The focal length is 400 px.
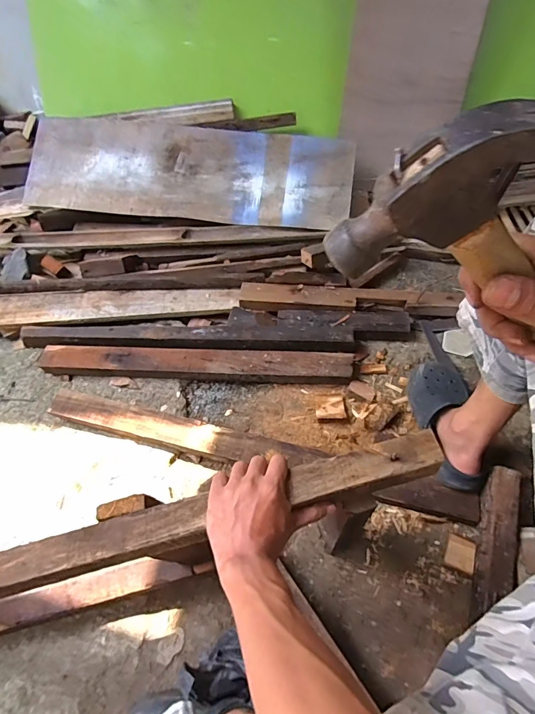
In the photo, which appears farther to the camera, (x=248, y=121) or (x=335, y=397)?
(x=248, y=121)

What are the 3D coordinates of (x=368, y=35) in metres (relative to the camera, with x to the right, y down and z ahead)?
(0.271, -0.861, 1.051)

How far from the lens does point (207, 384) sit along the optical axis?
97.9 centimetres

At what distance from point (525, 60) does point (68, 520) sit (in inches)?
68.52

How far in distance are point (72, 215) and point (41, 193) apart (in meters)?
0.11

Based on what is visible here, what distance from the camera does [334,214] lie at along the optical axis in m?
1.09

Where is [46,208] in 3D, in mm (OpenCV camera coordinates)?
(-637, -430, 1160)

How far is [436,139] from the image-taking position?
182mm

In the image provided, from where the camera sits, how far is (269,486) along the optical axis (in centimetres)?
44.1

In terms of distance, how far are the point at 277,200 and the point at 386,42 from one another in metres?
0.51

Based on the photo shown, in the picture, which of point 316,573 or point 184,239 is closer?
point 316,573

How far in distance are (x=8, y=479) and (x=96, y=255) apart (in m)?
0.63

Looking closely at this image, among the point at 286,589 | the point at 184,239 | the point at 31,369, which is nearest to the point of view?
the point at 286,589

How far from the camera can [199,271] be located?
1.06m

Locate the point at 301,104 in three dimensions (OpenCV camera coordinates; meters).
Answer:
(0.107, -0.784, 1.227)

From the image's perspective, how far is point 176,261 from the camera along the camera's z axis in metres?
1.11

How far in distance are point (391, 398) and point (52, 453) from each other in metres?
0.76

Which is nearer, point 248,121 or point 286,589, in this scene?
point 286,589

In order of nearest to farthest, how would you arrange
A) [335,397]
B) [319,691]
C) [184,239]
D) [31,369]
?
1. [319,691]
2. [335,397]
3. [31,369]
4. [184,239]

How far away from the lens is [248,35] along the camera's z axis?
1.12 meters

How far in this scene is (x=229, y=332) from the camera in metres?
0.95

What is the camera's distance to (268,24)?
1104mm

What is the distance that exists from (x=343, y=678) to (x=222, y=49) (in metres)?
1.44
